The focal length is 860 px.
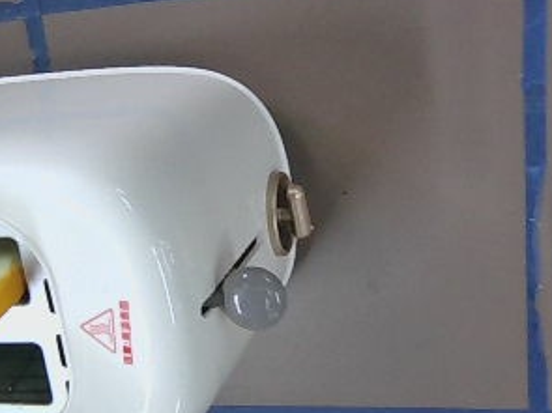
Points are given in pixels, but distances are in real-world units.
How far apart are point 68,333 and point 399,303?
0.20 metres

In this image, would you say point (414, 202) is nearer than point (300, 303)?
Yes

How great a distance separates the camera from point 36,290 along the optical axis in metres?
0.31

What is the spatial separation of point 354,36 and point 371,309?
14.3 cm

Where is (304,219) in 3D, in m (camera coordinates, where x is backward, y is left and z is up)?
(-0.395, -0.013, -0.006)

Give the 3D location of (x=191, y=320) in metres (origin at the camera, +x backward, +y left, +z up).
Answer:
(-0.302, 0.030, -0.040)

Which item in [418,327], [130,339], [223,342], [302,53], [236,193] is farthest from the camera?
[418,327]

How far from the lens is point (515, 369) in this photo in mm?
450

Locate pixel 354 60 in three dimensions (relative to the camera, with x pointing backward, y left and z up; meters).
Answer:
(-0.413, -0.037, 0.070)

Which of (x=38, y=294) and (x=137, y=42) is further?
(x=137, y=42)

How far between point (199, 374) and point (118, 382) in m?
0.03

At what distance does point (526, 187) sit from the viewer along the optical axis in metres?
0.42

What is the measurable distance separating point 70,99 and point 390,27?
0.493 feet

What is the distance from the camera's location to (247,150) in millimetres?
379

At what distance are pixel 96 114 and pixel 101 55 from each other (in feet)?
0.38

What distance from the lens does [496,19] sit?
39.3cm

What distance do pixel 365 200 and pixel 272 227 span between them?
0.240 feet

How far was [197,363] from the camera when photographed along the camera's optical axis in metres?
0.31

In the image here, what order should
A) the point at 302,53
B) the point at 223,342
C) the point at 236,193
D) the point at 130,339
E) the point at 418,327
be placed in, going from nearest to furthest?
1. the point at 130,339
2. the point at 223,342
3. the point at 236,193
4. the point at 302,53
5. the point at 418,327

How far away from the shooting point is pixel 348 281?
1.487 ft

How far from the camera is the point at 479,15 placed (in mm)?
394

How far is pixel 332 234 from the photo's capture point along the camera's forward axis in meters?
0.45

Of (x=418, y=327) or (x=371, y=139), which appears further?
(x=418, y=327)
